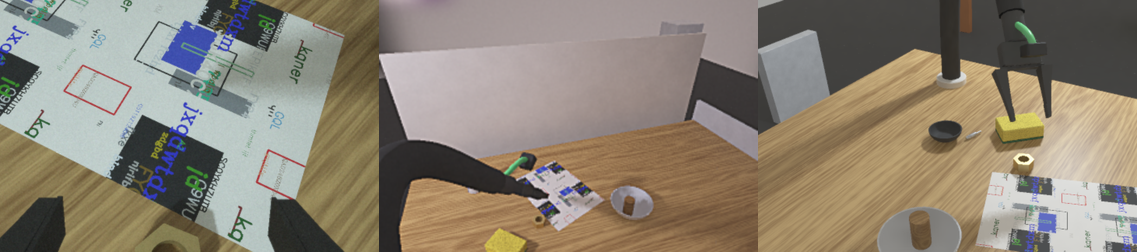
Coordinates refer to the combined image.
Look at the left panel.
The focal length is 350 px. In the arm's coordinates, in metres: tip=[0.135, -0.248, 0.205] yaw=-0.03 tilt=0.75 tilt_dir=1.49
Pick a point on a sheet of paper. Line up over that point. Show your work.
Sheet of paper: pixel (155, 82)
Spot straight below the gripper: (157, 248)
Offset right in the picture ≈ -0.005 m
Offset up in the picture ≈ 0.125 m
Picture right, in the arm's axes = (cos(yaw), sin(yaw)) = (cos(-0.03), sin(-0.03)) = (1.000, -0.030)
Picture up, in the arm's axes = (-sin(yaw), cos(yaw)) = (0.030, 1.000)
Move = offset right · picture right + offset up · picture up = -0.005 · (1.000, -0.030) + 0.125 · (0.030, 1.000) = (-0.001, 0.125) m
New position = tip + move = (0.135, -0.248) + (-0.001, 0.125) = (0.134, -0.123) m
Distance to move = √((-0.001)² + 0.125²) = 0.125 m
Already lined up (within 0.02 m)? 0.125 ≥ 0.02, so no
